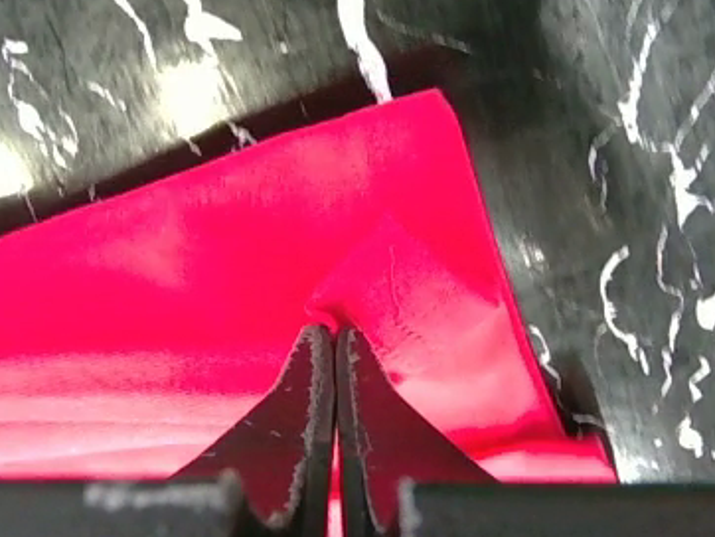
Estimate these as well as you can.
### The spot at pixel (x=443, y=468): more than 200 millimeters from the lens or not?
No

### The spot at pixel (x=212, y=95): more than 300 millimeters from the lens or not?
No

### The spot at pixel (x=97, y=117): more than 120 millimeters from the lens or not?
Yes

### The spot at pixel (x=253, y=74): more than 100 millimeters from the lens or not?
Yes

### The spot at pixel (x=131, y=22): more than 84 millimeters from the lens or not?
Yes

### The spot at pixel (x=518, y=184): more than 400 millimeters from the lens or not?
No

